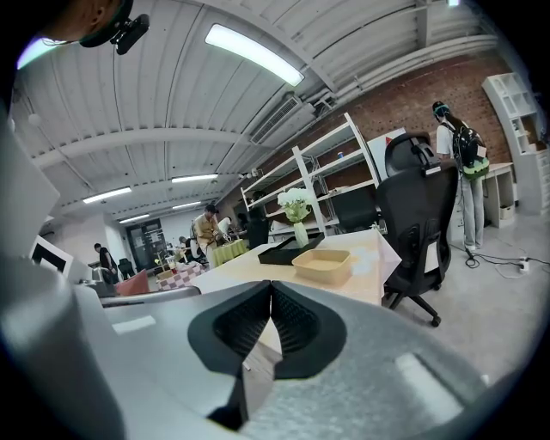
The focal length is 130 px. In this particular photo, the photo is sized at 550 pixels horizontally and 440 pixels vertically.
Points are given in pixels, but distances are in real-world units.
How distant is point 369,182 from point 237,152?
311.5cm

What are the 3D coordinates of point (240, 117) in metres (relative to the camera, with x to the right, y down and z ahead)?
(-0.602, -1.874, 2.023)

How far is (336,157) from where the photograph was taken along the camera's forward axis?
2.17 meters

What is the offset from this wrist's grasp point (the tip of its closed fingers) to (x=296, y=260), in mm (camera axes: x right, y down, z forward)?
(86, 86, 301)

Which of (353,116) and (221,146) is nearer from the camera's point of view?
(353,116)

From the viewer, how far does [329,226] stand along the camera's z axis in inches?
93.46

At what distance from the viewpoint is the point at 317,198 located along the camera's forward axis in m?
2.03

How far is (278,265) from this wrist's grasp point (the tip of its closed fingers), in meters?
0.44

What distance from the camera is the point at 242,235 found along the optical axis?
415.9 centimetres

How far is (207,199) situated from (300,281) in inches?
211.63

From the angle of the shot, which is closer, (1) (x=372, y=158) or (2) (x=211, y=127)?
(1) (x=372, y=158)

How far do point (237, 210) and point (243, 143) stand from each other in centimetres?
239.2

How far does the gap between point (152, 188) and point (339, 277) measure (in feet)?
14.98

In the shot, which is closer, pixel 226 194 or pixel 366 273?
pixel 366 273

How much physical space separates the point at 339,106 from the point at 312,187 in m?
1.69

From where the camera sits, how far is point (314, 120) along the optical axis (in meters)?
2.16

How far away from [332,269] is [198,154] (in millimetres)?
3405

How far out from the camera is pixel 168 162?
2384 millimetres

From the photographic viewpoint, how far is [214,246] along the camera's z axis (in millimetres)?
2400

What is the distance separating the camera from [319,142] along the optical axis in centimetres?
178.5

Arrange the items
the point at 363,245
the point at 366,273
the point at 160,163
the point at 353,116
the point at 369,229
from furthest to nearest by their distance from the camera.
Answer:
the point at 160,163, the point at 353,116, the point at 369,229, the point at 363,245, the point at 366,273

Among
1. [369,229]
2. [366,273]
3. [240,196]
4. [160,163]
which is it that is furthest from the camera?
[240,196]

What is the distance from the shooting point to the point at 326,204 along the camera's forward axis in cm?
238.3

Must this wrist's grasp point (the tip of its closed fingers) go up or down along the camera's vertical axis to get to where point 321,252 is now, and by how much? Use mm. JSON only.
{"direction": "down", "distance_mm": 62}

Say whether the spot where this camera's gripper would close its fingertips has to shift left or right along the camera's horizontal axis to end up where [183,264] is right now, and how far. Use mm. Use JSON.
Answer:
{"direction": "left", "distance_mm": 1298}

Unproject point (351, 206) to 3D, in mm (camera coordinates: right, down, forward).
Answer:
(947, -138, 1428)

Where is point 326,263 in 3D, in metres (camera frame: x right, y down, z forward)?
(0.170, 0.144, 0.383)
